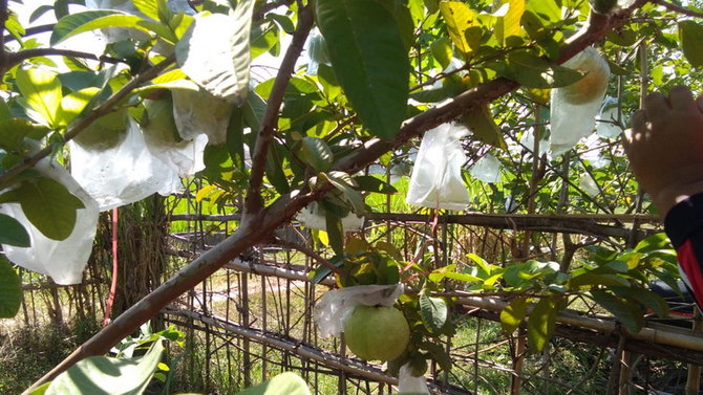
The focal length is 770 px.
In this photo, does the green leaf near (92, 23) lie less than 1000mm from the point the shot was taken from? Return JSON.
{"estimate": true}
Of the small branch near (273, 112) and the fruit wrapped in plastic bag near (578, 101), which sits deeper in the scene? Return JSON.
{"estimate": "fruit wrapped in plastic bag"}
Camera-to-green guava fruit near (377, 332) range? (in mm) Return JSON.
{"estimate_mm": 1152}
